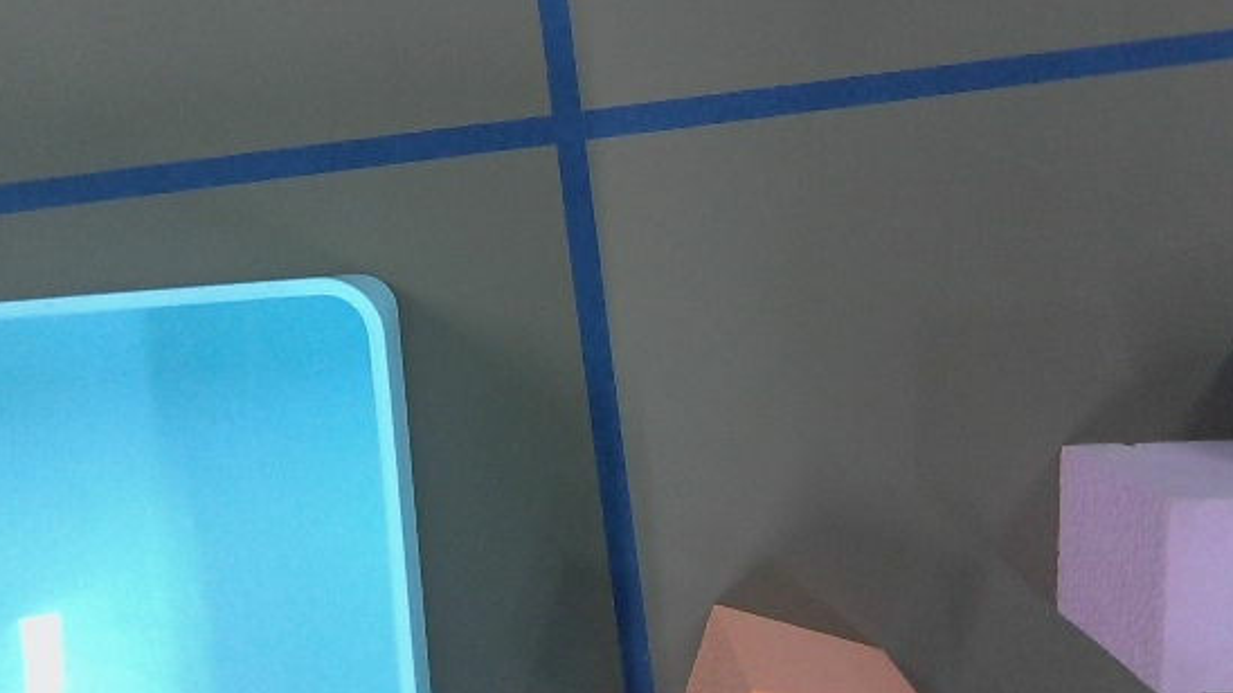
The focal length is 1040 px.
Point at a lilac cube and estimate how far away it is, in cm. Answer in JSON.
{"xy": [1164, 565], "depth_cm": 30.3}
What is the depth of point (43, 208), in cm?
35.5
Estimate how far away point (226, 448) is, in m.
0.36
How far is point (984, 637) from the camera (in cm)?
36.6
